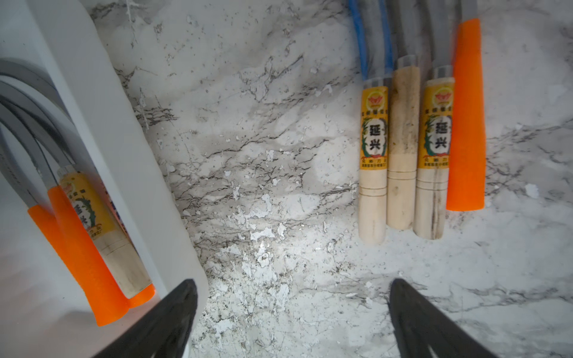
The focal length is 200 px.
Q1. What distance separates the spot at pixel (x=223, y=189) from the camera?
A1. Roughly 21.2 cm

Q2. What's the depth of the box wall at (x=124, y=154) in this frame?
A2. Roughly 16.1 cm

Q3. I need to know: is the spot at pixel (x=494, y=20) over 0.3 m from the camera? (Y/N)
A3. N

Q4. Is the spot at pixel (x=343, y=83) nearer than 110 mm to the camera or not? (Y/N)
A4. N

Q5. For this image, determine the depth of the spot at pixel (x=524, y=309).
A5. Roughly 20.8 cm

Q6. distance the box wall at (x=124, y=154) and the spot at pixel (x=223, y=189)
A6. Roughly 8.7 cm

